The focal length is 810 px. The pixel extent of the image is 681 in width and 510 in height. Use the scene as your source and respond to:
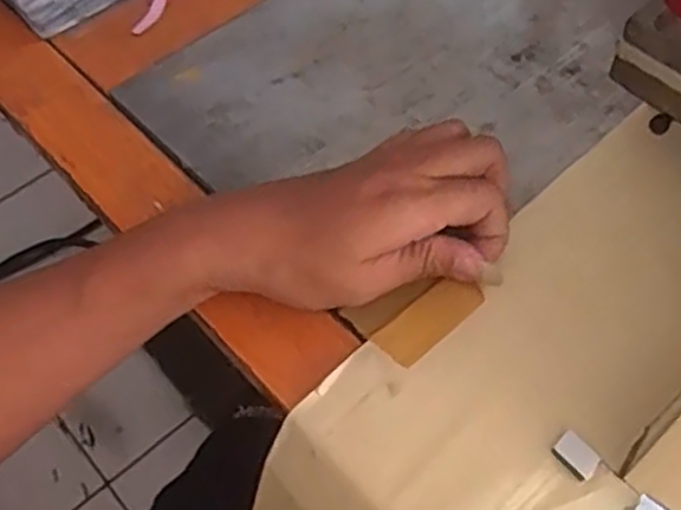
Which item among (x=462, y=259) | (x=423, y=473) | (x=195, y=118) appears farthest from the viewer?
(x=195, y=118)

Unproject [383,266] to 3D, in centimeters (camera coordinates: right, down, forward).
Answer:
(2.1, 0.6, 38.7)

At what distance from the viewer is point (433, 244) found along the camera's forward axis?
0.39 m

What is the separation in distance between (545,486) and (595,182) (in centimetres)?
17.3

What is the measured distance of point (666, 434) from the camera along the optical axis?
1.172ft

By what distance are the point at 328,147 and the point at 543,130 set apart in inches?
4.99

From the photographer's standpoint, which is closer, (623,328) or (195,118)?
(623,328)

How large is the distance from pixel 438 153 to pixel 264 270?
103 mm

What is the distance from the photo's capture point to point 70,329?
38.9cm

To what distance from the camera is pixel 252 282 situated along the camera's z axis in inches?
15.34

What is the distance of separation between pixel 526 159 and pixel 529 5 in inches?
5.58

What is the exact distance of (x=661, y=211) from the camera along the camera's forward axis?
0.42m

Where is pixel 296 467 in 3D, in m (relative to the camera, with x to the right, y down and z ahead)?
(-0.021, 0.101, 0.387)

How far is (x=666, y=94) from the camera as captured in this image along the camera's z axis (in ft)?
1.27

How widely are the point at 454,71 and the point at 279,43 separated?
115mm

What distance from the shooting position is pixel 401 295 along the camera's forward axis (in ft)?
1.34

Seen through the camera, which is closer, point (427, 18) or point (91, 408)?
point (427, 18)

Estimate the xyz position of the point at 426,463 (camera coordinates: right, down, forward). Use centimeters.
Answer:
(3.8, 9.2, 36.0)

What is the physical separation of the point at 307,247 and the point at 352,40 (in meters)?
0.20

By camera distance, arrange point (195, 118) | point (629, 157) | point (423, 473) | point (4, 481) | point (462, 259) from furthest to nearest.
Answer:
point (4, 481), point (195, 118), point (629, 157), point (462, 259), point (423, 473)

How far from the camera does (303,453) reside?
0.38 m

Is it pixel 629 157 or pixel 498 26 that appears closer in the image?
pixel 629 157

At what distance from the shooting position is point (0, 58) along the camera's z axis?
0.54m
